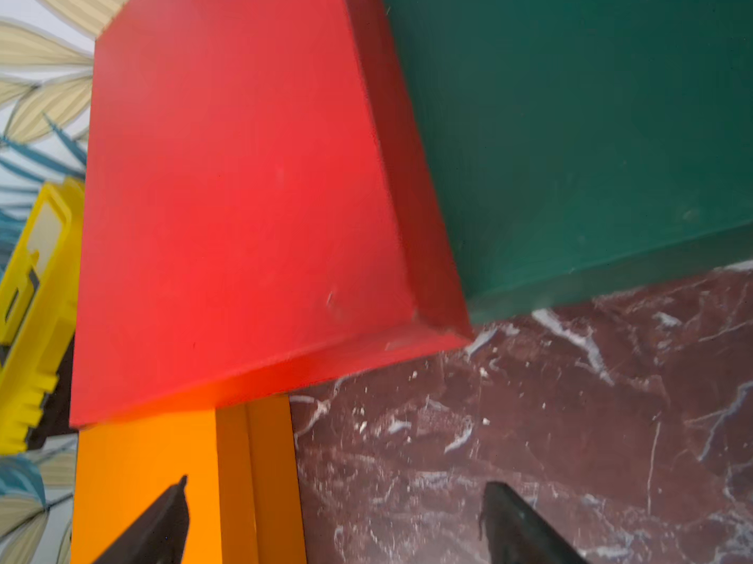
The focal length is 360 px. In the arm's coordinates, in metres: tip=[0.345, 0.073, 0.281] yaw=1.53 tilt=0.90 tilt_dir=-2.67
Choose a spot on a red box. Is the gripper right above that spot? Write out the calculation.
Red box: pixel (270, 275)
Where the gripper would land: (495, 441)
Error right in the image ≈ -0.053 m
Error up in the image ≈ 0.078 m
Image right, in the arm's axes = (cos(yaw), sin(yaw)) = (cos(1.53), sin(1.53)) = (0.041, 0.999)
Image up, in the arm's axes = (-sin(yaw), cos(yaw)) = (-0.999, 0.041)
Move = error right × image right + error up × image up = -0.053 × (0.041, 0.999) + 0.078 × (-0.999, 0.041) = (-0.080, -0.050) m
Target = tip + move = (0.345, 0.073) + (-0.080, -0.050) = (0.265, 0.023) m
Length of the move = √((-0.080)² + (-0.050)²) = 0.094 m
Lined up (within 0.02 m)? 0.094 ≥ 0.02, so no
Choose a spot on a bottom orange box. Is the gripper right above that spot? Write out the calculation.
Bottom orange box: pixel (232, 445)
Where the gripper would land: (495, 441)
Error right in the image ≈ -0.217 m
Error up in the image ≈ -0.009 m
Image right, in the arm's axes = (cos(yaw), sin(yaw)) = (cos(1.53), sin(1.53)) = (0.041, 0.999)
Image up, in the arm's axes = (-sin(yaw), cos(yaw)) = (-0.999, 0.041)
Move = error right × image right + error up × image up = -0.217 × (0.041, 0.999) + (-0.009) × (-0.999, 0.041) = (0.000, -0.217) m
Target = tip + move = (0.345, 0.073) + (0.000, -0.217) = (0.345, -0.144) m
Length of the move = √(0.000² + (-0.217)²) = 0.217 m
Lined up (within 0.02 m)? 0.217 ≥ 0.02, so no
